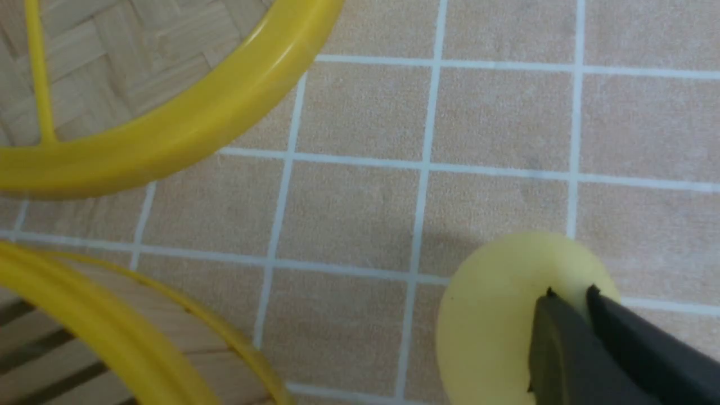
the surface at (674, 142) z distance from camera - 171 millimeters
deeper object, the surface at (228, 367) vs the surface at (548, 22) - The surface at (548, 22)
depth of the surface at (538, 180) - 173 millimeters
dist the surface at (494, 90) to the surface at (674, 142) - 61 millimeters
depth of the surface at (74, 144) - 171 millimeters
